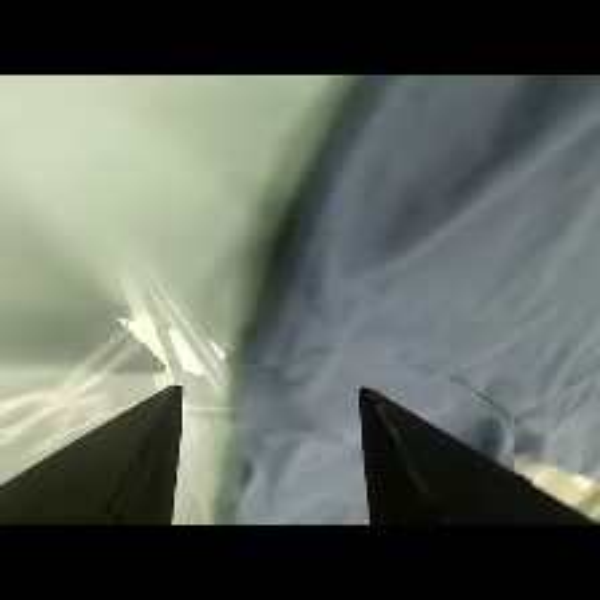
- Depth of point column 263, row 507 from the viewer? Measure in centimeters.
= 27.4
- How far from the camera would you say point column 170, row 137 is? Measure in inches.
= 5.3
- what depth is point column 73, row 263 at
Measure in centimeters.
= 14.3
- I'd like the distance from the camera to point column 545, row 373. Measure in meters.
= 0.353
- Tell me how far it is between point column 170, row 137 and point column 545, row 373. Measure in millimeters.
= 284
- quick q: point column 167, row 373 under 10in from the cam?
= Yep.
